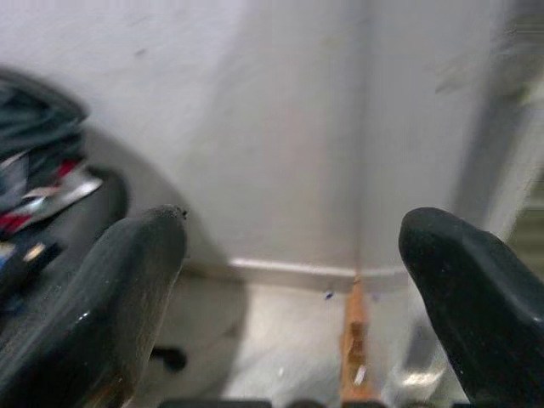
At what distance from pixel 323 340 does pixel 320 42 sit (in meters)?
0.66

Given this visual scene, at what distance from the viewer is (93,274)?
0.202 ft

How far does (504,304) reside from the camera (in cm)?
6.2

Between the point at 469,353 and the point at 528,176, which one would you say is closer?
the point at 469,353

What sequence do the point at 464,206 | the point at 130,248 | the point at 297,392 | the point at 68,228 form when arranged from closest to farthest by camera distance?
1. the point at 130,248
2. the point at 464,206
3. the point at 68,228
4. the point at 297,392

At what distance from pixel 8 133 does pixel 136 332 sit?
1.959 ft

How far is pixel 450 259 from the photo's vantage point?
0.256 feet

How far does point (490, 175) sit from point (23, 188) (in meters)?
0.61

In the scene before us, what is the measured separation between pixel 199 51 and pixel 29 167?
1.077ft

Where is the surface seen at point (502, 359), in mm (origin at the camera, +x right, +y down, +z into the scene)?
(42, 28, 62)

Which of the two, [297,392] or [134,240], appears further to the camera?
[297,392]

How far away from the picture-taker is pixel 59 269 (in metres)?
0.51

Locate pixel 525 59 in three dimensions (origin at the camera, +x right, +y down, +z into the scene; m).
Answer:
(0.088, -0.051, 0.118)

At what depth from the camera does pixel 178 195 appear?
2.693 ft

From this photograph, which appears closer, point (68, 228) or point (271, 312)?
point (68, 228)

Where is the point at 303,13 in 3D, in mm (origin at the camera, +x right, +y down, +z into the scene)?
(44, -287, 509)

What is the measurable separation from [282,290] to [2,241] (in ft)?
2.12

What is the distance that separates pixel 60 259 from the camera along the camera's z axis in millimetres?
514

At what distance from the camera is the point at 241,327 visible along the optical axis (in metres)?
0.88

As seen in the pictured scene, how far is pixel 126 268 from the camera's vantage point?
65mm

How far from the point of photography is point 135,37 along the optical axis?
1.900 feet

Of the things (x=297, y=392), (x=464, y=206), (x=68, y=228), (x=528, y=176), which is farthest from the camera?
(x=297, y=392)

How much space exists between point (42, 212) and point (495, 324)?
0.63 meters
